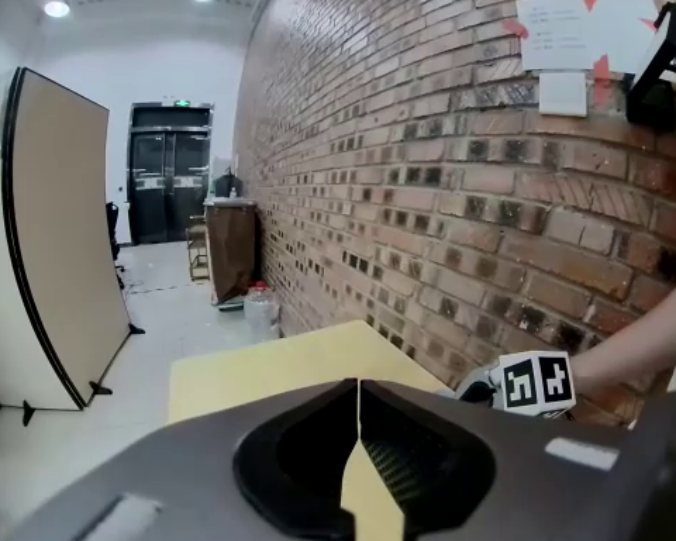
camera range to the table at [275, 362] (metres) = 0.5
nearer of the spot at pixel [368, 179] and the spot at pixel [421, 348] = spot at pixel [421, 348]
further back: the spot at pixel [192, 210] or the spot at pixel [471, 199] = spot at pixel [192, 210]
